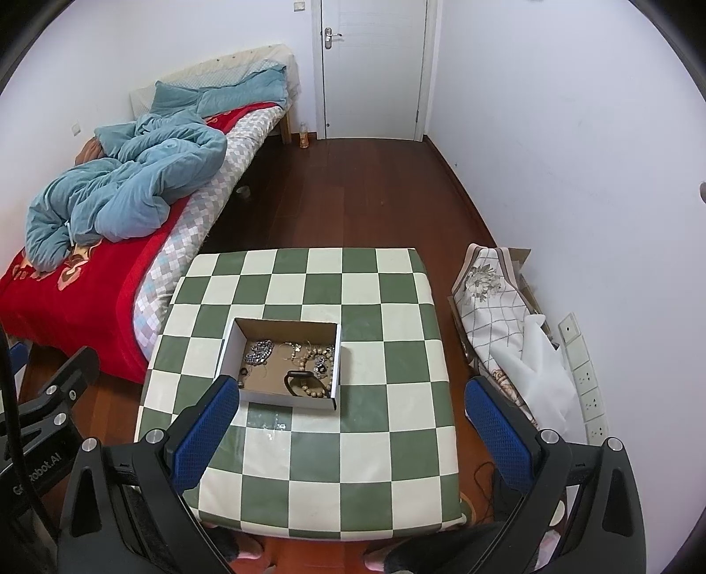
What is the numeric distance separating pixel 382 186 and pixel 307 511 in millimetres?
1686

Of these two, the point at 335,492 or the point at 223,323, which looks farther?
the point at 223,323

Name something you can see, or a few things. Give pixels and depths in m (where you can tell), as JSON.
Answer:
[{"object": "white door", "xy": [376, 66]}, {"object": "carton", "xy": [519, 255], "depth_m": 0.825}, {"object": "silver chain", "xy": [258, 351]}, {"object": "shallow cardboard box", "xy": [281, 328], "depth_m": 0.439}, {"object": "wall socket strip", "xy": [583, 374]}, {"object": "green-and-cream checked table", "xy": [343, 441], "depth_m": 0.378}]

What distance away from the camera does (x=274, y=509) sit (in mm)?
307

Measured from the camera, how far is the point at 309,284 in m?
0.559

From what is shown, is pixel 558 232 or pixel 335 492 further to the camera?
pixel 558 232

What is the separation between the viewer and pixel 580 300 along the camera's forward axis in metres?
0.631

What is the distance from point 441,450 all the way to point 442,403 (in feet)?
0.264

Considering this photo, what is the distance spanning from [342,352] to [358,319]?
7.4cm

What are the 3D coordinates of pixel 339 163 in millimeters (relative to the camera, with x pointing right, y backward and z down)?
(-85, -1816, -999)

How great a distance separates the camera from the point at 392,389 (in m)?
0.429

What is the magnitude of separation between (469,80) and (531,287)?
1272 millimetres

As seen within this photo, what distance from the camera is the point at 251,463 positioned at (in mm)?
349

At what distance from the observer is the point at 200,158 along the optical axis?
0.619 meters

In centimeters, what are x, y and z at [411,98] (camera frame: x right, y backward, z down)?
(50.8, -177.8, -169.0)

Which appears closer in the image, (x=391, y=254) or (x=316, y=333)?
(x=316, y=333)

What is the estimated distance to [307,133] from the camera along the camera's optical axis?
200.3 centimetres

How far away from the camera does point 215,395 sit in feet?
0.294
